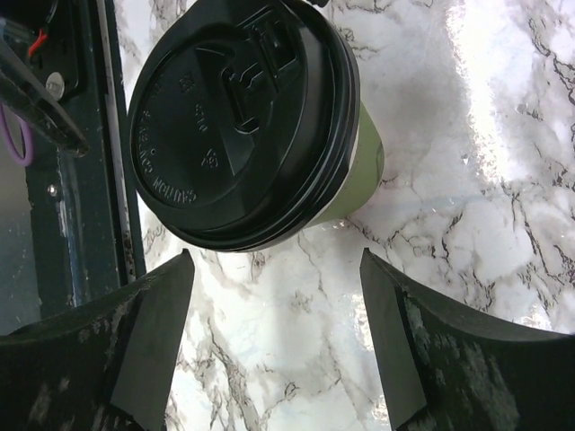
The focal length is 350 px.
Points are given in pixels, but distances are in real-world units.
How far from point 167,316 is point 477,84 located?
18.9cm

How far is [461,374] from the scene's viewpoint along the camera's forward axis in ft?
0.208

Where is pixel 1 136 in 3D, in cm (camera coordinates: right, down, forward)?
(-33.1, -9.2, 40.0)

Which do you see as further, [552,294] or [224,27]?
[552,294]

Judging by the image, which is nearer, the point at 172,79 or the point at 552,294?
the point at 172,79

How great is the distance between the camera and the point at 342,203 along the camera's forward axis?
16.6 cm

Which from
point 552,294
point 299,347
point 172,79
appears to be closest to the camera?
point 172,79

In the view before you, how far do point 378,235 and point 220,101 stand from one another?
134 millimetres

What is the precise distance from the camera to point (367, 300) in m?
0.140

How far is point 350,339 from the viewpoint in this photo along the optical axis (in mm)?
219

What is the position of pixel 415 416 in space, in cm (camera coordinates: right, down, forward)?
(3.1, 5.0, 8.7)

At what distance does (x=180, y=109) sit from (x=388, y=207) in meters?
0.135

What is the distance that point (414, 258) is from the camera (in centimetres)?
20.2

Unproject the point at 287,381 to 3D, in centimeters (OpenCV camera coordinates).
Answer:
(-0.2, 11.2, 23.9)

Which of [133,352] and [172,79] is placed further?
[172,79]

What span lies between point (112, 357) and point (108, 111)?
30.2cm

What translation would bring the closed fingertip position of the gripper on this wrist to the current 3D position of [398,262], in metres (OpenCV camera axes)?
(0.070, 0.007, 0.057)

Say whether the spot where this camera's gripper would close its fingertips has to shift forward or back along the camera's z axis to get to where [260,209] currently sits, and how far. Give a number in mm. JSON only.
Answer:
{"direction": "back", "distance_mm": 48}

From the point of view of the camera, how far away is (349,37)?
0.218m

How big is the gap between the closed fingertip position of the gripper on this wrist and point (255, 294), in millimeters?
109

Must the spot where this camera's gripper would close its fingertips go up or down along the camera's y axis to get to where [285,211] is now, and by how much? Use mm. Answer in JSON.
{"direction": "up", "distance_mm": 21}

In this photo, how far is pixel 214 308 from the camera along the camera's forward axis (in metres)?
0.267

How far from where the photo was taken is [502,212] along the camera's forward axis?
0.182 m

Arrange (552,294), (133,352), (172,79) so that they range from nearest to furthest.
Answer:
(133,352)
(172,79)
(552,294)

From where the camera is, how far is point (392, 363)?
0.350 ft

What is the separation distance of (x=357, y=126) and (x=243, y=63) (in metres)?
0.041

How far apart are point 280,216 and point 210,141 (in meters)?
0.033
